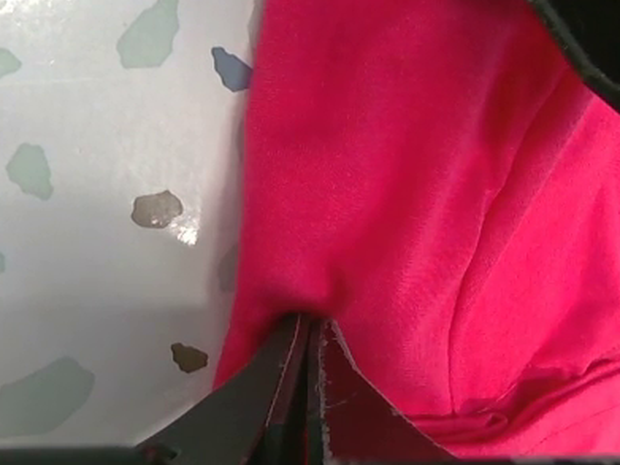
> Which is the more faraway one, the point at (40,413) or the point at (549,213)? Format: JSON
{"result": "point at (549,213)"}
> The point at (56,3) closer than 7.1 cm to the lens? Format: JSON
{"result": false}
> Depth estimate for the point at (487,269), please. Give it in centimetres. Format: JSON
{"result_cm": 17.2}
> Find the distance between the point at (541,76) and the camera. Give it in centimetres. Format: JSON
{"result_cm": 16.2}
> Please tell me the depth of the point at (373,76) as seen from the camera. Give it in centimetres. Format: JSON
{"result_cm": 13.8}
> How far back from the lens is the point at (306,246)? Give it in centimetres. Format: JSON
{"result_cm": 14.1}
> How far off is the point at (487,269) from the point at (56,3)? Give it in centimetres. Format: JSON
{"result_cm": 12.4}
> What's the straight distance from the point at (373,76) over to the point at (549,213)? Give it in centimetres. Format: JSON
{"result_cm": 8.1}
